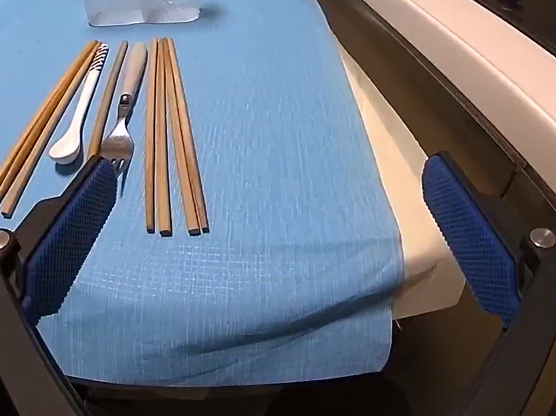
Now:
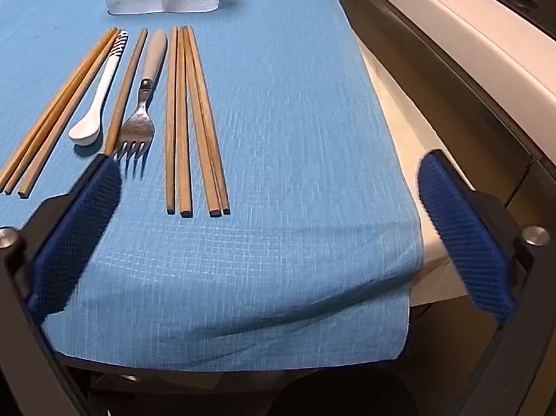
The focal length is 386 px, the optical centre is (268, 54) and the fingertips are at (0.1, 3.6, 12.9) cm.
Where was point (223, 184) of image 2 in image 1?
[202, 202]
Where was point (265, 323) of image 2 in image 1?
[247, 340]
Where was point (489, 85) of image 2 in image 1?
[472, 93]
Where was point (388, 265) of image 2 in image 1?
[368, 281]
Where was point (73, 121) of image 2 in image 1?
[53, 139]
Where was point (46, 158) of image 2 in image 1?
[28, 177]
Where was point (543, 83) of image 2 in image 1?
[527, 91]
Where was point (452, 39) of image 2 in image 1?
[434, 46]
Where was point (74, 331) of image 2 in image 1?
[60, 350]
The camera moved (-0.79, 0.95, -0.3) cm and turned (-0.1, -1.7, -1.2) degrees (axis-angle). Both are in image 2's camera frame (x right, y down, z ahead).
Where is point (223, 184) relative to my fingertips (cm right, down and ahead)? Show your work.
Same point in image 1: (202, 202)
Lens distortion: too large to triangulate
Estimated depth: about 22.5 cm
Right of the camera: about -2.8 cm
Down from the camera: about 8.0 cm
Offset = (right, down, depth) - fingertips = (-2.8, 8.0, 22.5) - (0.1, 3.6, 12.9) = (-2.9, 4.4, 9.6) cm
Between the fingers? no
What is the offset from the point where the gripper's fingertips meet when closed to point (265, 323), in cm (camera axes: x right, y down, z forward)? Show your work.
Same point in image 1: (247, 340)
Lens distortion: too large to triangulate
Estimated depth: about 16.3 cm
Right of the camera: about -0.2 cm
Down from the camera: about 13.9 cm
Offset = (right, down, depth) - fingertips = (-0.2, 13.9, 16.3) - (0.1, 3.6, 12.9) = (-0.3, 10.3, 3.4) cm
Between the fingers? no
